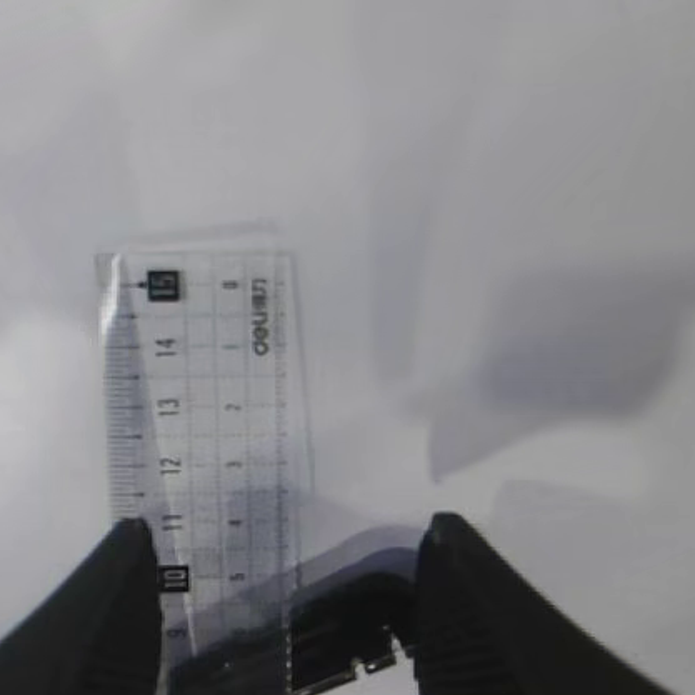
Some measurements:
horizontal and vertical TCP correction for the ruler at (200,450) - left: 0.6in; up: 0.1in
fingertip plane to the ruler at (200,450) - 1.0in
